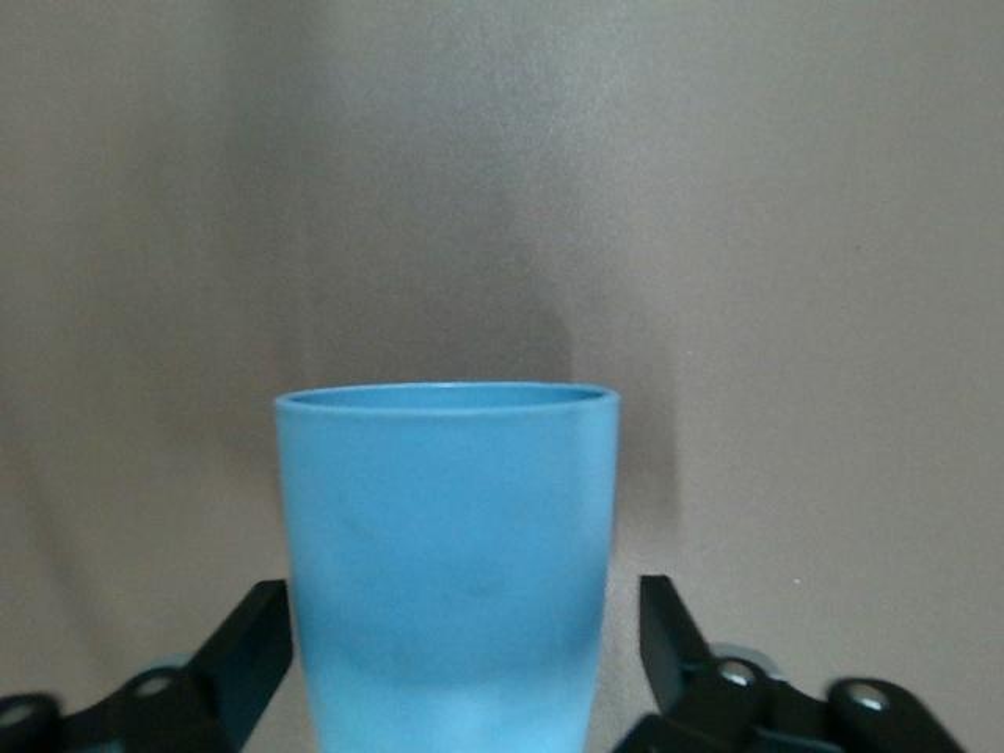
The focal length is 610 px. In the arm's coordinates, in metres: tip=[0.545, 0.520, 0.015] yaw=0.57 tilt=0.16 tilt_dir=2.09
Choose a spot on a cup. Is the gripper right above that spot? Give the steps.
Cup: at (449, 557)
Going straight down, the gripper lands at: (465, 599)
Error right in the image ~ -0.001 m
Error up in the image ~ 0.023 m
Image right, in the arm's axes = (cos(yaw), sin(yaw)) = (cos(0.57), sin(0.57)) = (0.842, 0.540)
Image up, in the arm's axes = (-sin(yaw), cos(yaw)) = (-0.540, 0.842)
Move = error right * image right + error up * image up = -0.001 * (0.842, 0.540) + 0.023 * (-0.540, 0.842) = (-0.013, 0.019) m
New position = tip + move = (0.545, 0.520) + (-0.013, 0.019) = (0.532, 0.539) m
Length of the move = sqrt((-0.013)**2 + 0.019**2) = 0.023 m
Lined up (within 0.02 m)? 0.023 >= 0.02, so no
